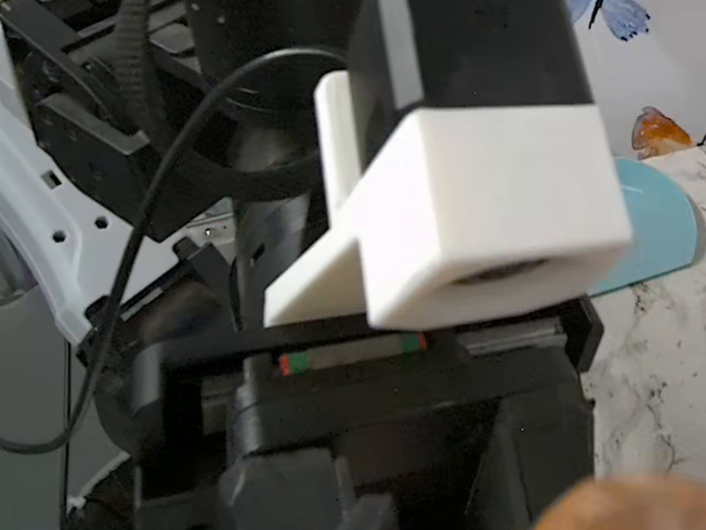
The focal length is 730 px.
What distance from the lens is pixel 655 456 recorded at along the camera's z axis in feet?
1.373

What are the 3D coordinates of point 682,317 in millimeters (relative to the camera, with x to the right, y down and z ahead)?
(231, 37, 484)

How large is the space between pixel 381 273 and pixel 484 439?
0.061m

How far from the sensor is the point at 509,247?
9.1 centimetres

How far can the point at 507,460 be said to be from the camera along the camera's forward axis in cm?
14.5

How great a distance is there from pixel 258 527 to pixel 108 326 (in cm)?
21.0

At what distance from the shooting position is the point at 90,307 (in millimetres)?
381

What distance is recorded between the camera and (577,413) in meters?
0.152

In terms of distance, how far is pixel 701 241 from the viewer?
1.745 ft

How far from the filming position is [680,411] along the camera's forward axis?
434 millimetres

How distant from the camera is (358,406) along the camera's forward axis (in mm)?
149

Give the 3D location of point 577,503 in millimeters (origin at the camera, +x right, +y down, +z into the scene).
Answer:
(24, 23, 77)

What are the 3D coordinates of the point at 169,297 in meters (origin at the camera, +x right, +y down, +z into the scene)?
(-0.082, 0.011, 0.396)

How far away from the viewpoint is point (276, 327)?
0.166 metres
